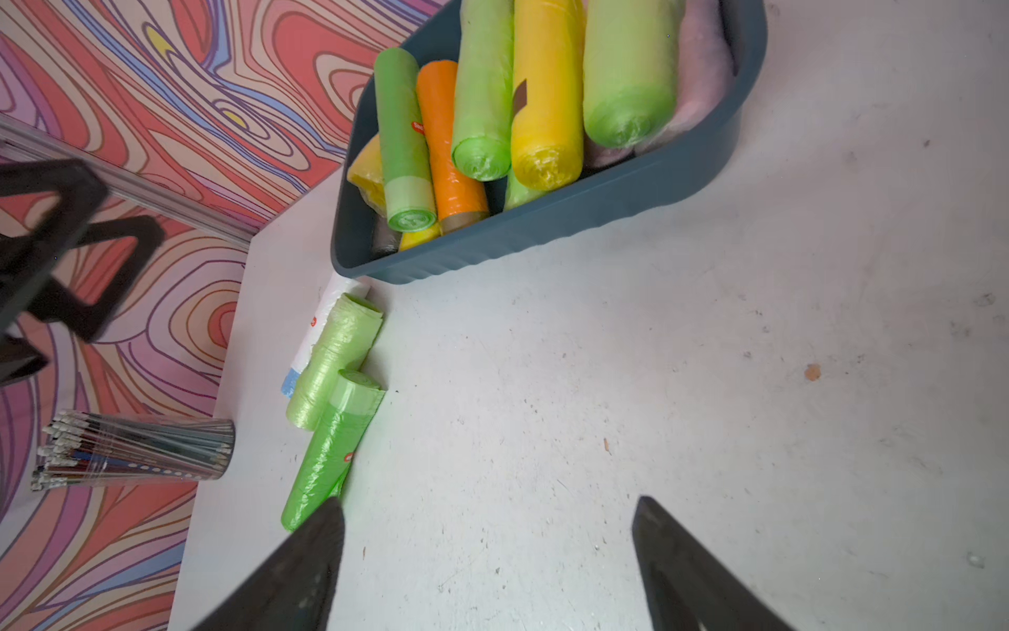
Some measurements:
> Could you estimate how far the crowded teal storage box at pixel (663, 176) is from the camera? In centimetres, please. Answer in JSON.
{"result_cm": 19.4}
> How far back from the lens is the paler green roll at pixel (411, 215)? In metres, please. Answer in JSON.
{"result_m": 0.301}
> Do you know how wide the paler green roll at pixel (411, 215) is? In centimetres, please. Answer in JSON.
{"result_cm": 4.0}
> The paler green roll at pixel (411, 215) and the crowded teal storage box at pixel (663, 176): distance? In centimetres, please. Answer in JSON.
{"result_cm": 19.4}
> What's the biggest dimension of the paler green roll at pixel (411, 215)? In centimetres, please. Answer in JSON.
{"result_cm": 16.0}
